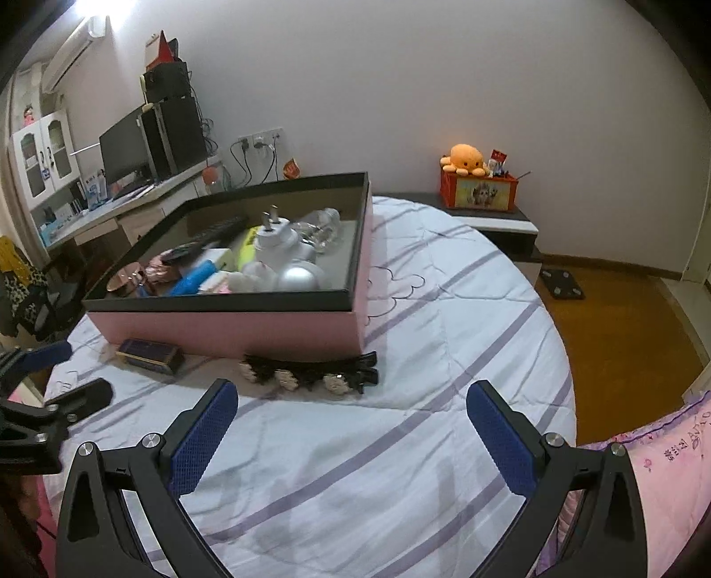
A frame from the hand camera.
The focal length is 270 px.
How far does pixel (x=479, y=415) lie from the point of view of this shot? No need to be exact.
9 centimeters.
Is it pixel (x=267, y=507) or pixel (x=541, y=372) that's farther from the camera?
Pixel (x=541, y=372).
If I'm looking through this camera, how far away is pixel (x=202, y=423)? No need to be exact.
8 centimeters.
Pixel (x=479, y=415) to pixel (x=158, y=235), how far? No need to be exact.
39 centimeters.
